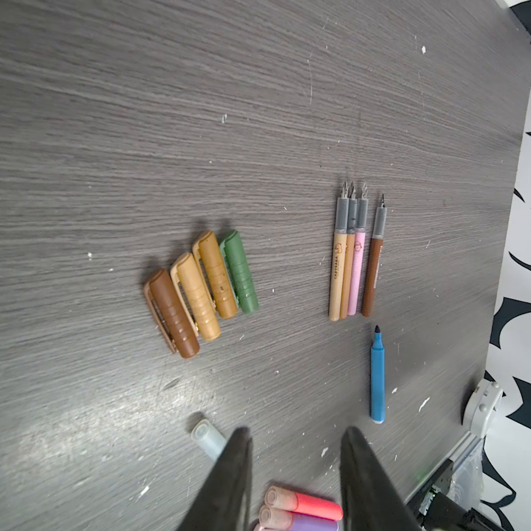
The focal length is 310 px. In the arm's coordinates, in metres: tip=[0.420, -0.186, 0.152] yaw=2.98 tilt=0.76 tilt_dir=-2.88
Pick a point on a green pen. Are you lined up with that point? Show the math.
Green pen: at (231, 244)
Where the gripper would land, going straight down: (146, 323)
Error right in the image ≈ 0.055 m
Error up in the image ≈ 0.043 m
Image right, in the arm's axes = (cos(yaw), sin(yaw)) = (cos(2.98), sin(2.98)) = (-0.987, 0.161)
Image up, in the arm's axes = (-sin(yaw), cos(yaw)) = (-0.161, -0.987)
Move = error right * image right + error up * image up = 0.055 * (-0.987, 0.161) + 0.043 * (-0.161, -0.987) = (-0.061, -0.034) m
Target = tip + move = (0.420, -0.186) + (-0.061, -0.034) = (0.359, -0.220) m
Length of the move = sqrt((-0.061)^2 + (-0.034)^2) = 0.070 m
Lined up (within 0.02 m)? 0.070 >= 0.02, so no
